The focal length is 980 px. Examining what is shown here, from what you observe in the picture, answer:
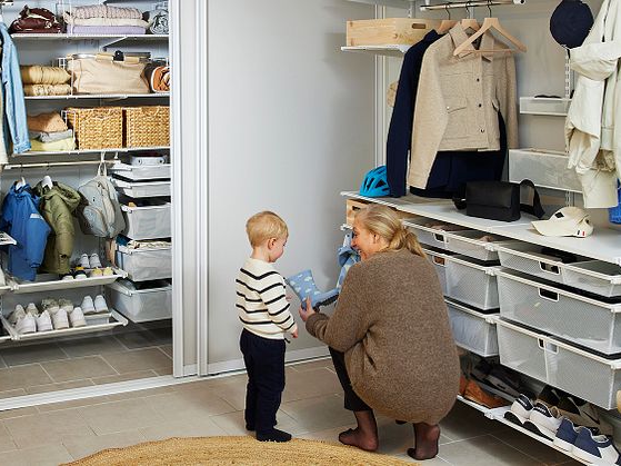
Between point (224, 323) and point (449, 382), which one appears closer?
point (449, 382)

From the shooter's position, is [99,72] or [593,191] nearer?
[593,191]

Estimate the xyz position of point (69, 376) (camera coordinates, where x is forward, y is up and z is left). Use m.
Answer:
(5.01, -0.73, 1.23)

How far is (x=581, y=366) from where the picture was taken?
3.25 m

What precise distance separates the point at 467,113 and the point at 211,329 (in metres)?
1.74

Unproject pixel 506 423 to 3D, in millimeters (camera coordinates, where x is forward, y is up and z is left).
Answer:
(3680, -715, -736)

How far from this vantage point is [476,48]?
4141 millimetres

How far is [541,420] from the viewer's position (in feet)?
11.7

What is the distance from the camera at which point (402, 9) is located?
4.99 meters

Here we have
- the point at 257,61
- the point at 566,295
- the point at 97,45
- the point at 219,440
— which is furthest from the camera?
the point at 97,45

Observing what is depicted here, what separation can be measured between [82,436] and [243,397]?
81 centimetres

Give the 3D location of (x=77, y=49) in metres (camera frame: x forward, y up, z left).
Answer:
(5.70, 1.06, 1.35)

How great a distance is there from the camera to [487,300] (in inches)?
147

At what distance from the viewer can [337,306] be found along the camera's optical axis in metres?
3.63

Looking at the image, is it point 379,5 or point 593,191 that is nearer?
point 593,191

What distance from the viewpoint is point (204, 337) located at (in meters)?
4.89

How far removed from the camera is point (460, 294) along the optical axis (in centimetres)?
390

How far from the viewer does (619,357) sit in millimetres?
3155

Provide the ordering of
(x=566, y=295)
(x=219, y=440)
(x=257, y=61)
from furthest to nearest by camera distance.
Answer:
(x=257, y=61), (x=219, y=440), (x=566, y=295)

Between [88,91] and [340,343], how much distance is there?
253 cm

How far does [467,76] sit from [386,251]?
0.94 metres

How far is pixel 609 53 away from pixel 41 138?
3.32 metres

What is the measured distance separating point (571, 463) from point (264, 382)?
3.96 feet
